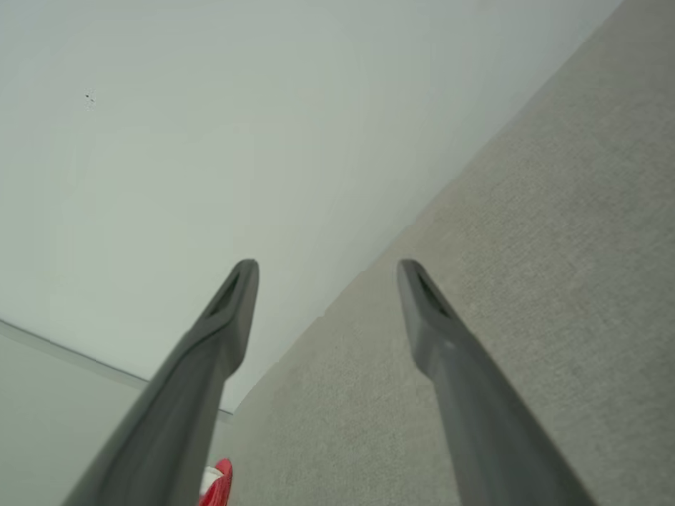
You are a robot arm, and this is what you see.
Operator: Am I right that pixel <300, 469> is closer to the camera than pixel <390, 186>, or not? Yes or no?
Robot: Yes
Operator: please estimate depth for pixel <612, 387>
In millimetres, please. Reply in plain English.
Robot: Pixel <612, 387> sits 165 mm from the camera.
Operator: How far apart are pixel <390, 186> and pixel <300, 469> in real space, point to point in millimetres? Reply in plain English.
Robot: The distance of pixel <390, 186> from pixel <300, 469> is about 448 mm.
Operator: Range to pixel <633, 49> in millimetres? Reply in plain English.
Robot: The camera depth at pixel <633, 49> is 263 mm.
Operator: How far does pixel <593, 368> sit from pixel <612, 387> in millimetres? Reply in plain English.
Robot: The distance separating pixel <612, 387> and pixel <593, 368> is roughly 12 mm.
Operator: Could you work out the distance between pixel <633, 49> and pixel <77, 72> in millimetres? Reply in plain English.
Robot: The distance of pixel <633, 49> from pixel <77, 72> is about 722 mm.
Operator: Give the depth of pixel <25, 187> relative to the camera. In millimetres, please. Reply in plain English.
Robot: Seen from the camera, pixel <25, 187> lies at a depth of 663 mm.
